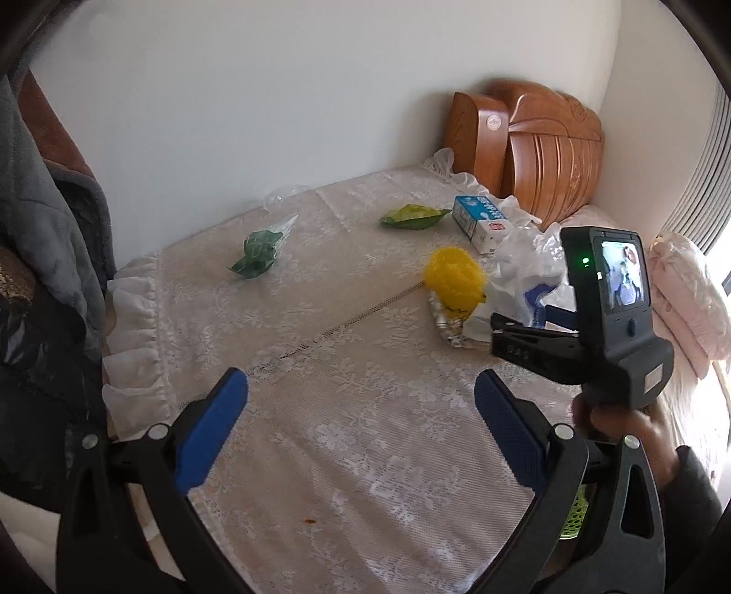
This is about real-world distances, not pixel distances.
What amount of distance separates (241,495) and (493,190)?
749mm

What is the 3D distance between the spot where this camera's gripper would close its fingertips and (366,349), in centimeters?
16.4

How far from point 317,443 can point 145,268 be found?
0.377 m

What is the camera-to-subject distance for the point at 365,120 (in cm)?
45.6

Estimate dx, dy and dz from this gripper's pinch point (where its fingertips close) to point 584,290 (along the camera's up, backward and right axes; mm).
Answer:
(39, 0, 136)

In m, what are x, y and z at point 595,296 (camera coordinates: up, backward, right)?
(0.001, -0.122, 0.138)

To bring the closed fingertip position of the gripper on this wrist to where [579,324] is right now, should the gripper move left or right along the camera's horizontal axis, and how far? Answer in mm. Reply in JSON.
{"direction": "right", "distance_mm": 137}

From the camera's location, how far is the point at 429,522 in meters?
0.183

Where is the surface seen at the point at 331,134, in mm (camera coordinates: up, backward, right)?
(293, -443, -53)

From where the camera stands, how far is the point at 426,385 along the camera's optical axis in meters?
0.269

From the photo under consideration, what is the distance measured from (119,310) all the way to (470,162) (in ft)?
2.292

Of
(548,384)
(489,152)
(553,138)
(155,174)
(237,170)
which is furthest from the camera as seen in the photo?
(553,138)

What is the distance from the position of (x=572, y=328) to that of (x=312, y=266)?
1.045 ft

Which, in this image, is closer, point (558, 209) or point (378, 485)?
point (378, 485)

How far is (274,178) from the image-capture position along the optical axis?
0.446 m

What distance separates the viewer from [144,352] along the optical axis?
259 mm

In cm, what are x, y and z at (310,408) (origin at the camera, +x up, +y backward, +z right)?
(-10.5, -25.0, -4.7)

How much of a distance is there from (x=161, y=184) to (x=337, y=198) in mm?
308

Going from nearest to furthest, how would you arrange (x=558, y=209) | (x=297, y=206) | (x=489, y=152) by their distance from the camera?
(x=297, y=206) < (x=489, y=152) < (x=558, y=209)

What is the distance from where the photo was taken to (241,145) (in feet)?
1.222

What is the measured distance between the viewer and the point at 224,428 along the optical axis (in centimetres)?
8.5

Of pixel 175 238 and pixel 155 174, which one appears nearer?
pixel 155 174

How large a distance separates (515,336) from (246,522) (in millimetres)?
276

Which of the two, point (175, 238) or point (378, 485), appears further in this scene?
point (175, 238)

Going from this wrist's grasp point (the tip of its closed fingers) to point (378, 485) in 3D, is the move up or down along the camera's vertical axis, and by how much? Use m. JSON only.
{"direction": "down", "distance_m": 0.129}

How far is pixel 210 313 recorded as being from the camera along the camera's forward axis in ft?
1.019

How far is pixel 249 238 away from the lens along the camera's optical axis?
32.8 cm
